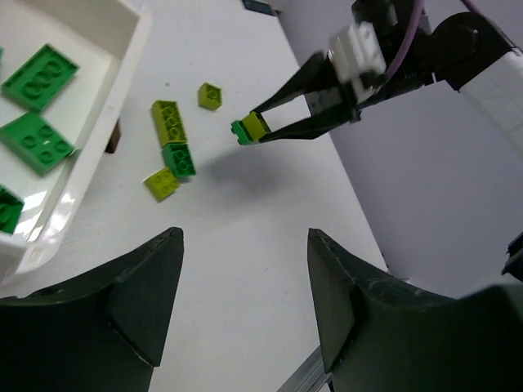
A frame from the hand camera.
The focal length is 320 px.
Question: In the photo, does the green lego located at 35,85 lie right or left of the green brick located at 176,158?
Answer: left

Question: Horizontally speaking, does the yellow-green block located at 162,184 need to move left or right to be in the middle of the image?
Answer: right

Question: In this gripper camera view, is the green brick located at 176,158 too wide to fit between fingers that open to 6.3 cm?
Answer: no

Question: To be at the green brick located at 176,158, must the green lego located at 35,85 go farther from the camera or closer to it?
Answer: farther

Question: Okay, so there's the green lego located at 35,85. Is the yellow-green block located at 162,184 farther from the camera than that, or closer?
Answer: farther

Question: Does the yellow-green block located at 162,184 have a width above 8 cm?
Answer: no

Question: To get the green brick located at 176,158 to the green lego located at 35,85, which way does it have to go in the frame: down or up?
Answer: up

